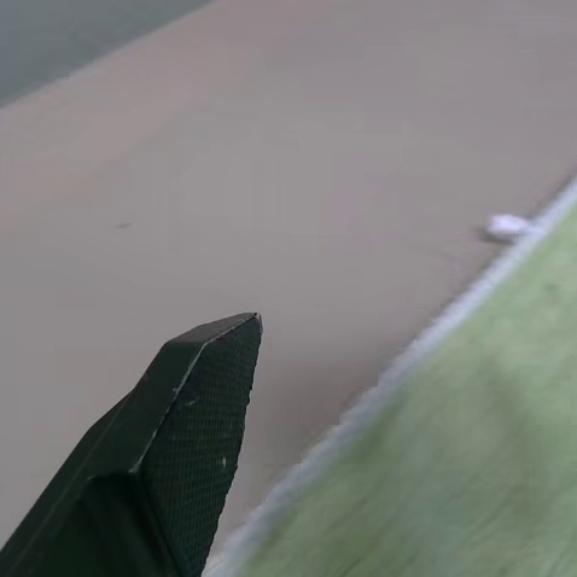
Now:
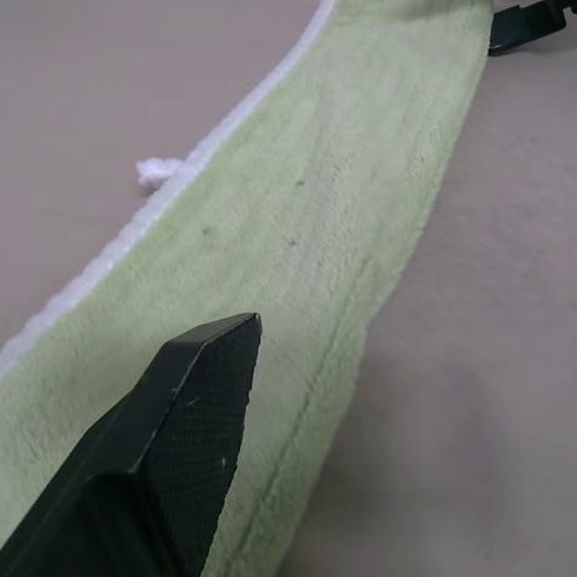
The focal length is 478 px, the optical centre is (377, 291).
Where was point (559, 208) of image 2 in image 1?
out of view
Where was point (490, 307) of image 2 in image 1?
out of view
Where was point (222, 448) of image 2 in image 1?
on the gripper
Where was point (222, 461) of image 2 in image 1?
on the gripper
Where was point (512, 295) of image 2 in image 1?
out of view
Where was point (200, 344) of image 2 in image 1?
on the gripper
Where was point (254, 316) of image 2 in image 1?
on the gripper
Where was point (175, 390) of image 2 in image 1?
on the gripper
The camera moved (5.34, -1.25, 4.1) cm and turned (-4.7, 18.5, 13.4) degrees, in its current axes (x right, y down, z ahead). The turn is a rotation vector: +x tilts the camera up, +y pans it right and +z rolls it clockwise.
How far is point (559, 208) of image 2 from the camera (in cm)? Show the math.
In image 1: out of view, so can't triangulate
Estimated depth ≈ 21.3 cm
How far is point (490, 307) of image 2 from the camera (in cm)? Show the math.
In image 1: out of view, so can't triangulate
Estimated depth ≈ 18.0 cm
